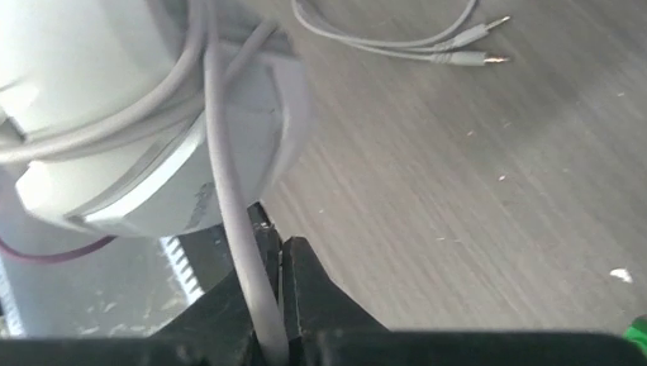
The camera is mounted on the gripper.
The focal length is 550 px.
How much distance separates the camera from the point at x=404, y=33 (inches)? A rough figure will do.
I'd estimate 15 inches.
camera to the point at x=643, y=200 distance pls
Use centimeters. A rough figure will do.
Roughly 30 centimeters from the viewpoint.
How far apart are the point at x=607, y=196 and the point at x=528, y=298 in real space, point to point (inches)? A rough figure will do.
roughly 3 inches
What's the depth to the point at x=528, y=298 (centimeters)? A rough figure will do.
34 centimeters, roughly.
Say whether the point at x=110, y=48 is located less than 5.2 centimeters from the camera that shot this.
no
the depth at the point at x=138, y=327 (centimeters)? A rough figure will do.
The point at x=138, y=327 sits about 57 centimeters away.
